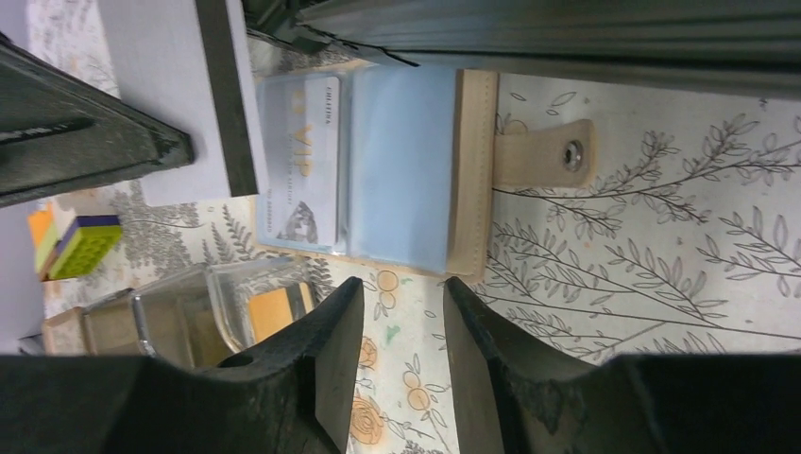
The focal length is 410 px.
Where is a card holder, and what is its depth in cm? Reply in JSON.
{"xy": [401, 170], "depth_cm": 18.8}
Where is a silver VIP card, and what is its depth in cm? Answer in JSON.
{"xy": [297, 161], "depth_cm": 22.0}
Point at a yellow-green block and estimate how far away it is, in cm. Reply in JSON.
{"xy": [80, 241], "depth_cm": 36.1}
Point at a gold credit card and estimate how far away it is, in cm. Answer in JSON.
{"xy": [268, 313], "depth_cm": 25.5}
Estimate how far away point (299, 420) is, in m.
0.06
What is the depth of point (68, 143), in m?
0.16
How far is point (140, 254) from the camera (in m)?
0.35
